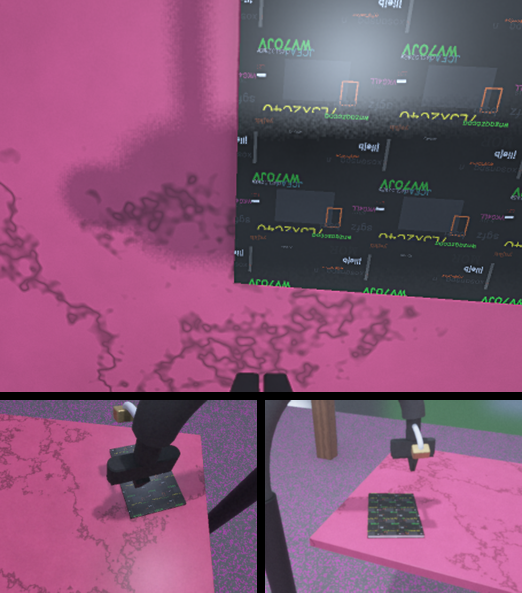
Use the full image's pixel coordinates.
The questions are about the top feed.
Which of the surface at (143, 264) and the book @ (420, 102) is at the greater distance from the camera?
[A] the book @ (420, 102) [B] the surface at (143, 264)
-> [B] the surface at (143, 264)
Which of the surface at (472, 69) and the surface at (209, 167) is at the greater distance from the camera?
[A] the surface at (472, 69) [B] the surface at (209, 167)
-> [B] the surface at (209, 167)
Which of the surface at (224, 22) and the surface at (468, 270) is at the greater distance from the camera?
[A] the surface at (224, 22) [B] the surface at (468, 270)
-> [B] the surface at (468, 270)
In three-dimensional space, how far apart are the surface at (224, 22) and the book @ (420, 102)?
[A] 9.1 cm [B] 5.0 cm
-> [A] 9.1 cm
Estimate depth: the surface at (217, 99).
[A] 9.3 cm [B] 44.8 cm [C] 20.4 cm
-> [C] 20.4 cm
